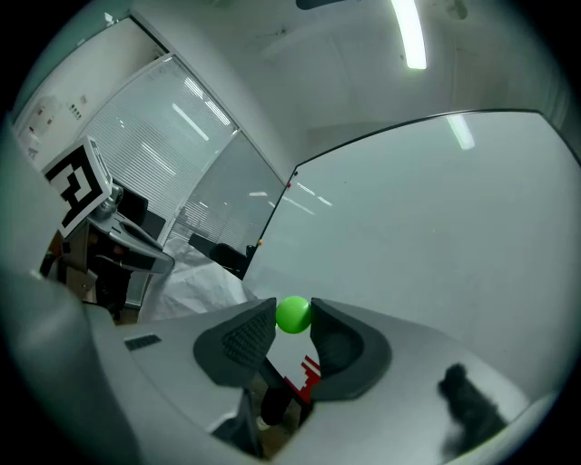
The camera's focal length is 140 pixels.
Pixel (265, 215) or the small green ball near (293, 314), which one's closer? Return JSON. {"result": "small green ball near (293, 314)"}
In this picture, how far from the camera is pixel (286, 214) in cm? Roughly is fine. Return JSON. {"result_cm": 62}
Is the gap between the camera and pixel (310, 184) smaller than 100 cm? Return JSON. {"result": true}
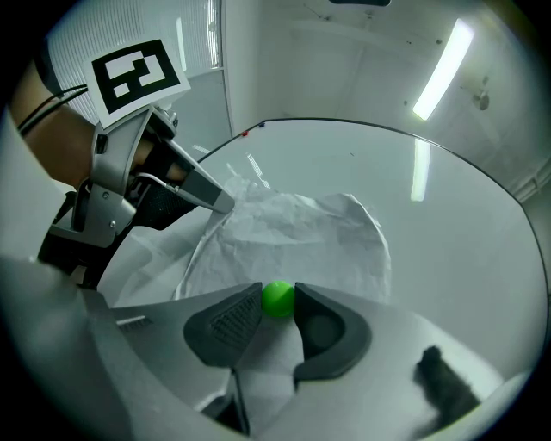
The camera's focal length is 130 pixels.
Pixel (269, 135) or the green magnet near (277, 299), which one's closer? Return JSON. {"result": "green magnet near (277, 299)"}
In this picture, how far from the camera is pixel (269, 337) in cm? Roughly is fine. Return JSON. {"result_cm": 8}
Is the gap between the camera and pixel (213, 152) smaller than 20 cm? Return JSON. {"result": false}
